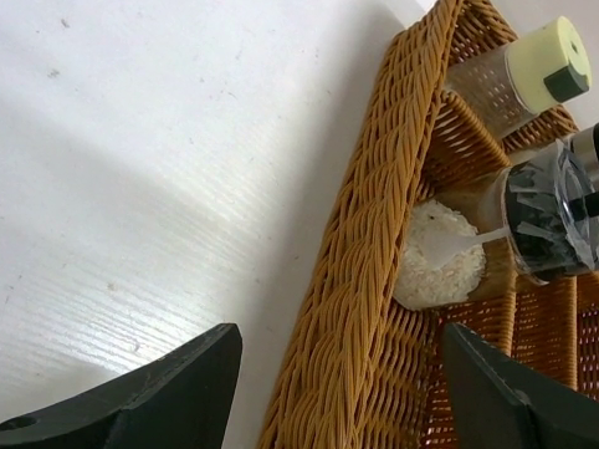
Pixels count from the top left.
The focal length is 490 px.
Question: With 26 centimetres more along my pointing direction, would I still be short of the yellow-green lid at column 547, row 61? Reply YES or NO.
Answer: NO

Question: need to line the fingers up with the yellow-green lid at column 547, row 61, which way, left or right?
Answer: Hmm, right.

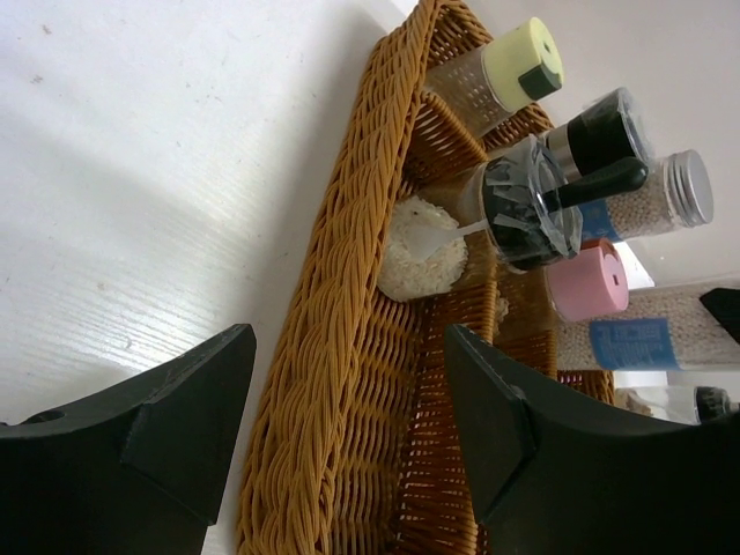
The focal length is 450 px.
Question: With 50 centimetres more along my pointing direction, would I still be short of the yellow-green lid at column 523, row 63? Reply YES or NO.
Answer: NO

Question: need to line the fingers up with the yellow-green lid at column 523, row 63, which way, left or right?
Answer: Hmm, right.

